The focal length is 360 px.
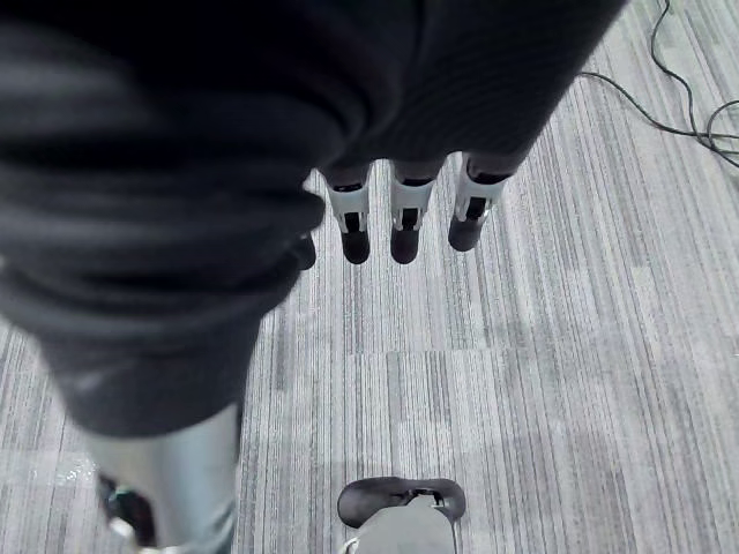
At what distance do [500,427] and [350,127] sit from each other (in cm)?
61.5

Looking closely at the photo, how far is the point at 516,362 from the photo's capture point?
2.014ft

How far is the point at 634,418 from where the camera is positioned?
577 millimetres

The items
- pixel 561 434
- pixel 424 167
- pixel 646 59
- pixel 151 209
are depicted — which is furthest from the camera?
pixel 646 59

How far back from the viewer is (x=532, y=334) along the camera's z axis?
2.056 ft

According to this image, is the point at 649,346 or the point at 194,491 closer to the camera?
the point at 194,491

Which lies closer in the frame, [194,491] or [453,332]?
[194,491]

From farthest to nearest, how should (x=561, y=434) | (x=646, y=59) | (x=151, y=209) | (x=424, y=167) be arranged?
(x=646, y=59)
(x=561, y=434)
(x=424, y=167)
(x=151, y=209)

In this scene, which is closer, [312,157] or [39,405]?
[312,157]

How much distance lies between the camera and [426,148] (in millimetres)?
95

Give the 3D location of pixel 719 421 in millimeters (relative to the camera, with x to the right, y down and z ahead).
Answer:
(573, 202, 561)

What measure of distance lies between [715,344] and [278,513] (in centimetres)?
75.9

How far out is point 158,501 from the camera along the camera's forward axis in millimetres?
126

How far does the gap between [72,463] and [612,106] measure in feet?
4.059

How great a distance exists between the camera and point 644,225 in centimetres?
67.5

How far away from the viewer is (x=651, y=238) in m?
0.667

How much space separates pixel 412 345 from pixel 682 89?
79.5 centimetres

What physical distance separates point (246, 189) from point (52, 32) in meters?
0.034

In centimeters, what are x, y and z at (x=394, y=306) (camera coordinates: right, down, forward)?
(7.3, 2.3, 64.6)

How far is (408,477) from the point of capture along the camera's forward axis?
0.559m

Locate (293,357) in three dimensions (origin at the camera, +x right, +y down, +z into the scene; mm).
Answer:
(-103, 110, 623)

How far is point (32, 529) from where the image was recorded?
1.901 feet

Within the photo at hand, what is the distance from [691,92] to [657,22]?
0.216m
